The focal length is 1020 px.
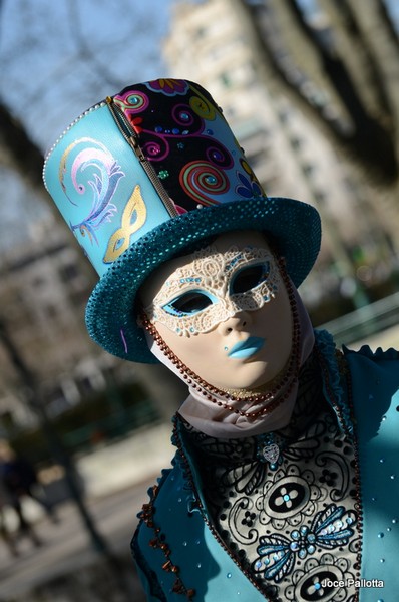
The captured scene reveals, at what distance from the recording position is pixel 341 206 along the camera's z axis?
222 ft

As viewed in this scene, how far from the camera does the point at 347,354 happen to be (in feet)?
10.00

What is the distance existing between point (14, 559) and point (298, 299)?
1137cm

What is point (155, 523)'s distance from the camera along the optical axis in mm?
3109

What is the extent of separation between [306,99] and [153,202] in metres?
7.76

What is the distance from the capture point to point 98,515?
14.1 m

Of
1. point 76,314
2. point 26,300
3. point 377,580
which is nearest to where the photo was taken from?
point 377,580

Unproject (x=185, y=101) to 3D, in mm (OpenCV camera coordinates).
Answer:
(-40, -583, 2980)

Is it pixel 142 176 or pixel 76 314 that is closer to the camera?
pixel 142 176

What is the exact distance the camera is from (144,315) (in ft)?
9.78

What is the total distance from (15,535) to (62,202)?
12.5m

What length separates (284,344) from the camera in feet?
9.27

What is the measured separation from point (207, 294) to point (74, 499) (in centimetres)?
881

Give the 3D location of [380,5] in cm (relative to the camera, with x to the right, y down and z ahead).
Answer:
(168, -275, 946)

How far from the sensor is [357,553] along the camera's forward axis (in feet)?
9.11

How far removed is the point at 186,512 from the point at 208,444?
22 cm

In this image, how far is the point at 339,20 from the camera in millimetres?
9930

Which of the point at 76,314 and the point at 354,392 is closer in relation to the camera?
the point at 354,392

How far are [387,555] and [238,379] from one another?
62 centimetres

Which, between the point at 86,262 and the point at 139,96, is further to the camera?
the point at 86,262

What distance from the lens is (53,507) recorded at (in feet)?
54.6

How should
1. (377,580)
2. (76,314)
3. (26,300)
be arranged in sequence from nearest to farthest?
(377,580) < (76,314) < (26,300)

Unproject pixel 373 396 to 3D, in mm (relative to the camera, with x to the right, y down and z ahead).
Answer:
(499, 275, 2918)
